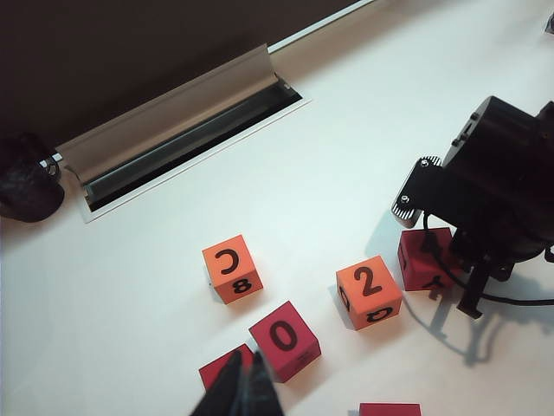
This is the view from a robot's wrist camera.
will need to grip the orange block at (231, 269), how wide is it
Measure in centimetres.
4.9 cm

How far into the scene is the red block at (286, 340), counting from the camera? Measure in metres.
0.383 m

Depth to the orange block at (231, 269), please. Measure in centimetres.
43.6 cm

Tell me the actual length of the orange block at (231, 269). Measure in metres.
0.070 m

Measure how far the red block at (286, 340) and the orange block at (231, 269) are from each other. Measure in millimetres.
101 mm

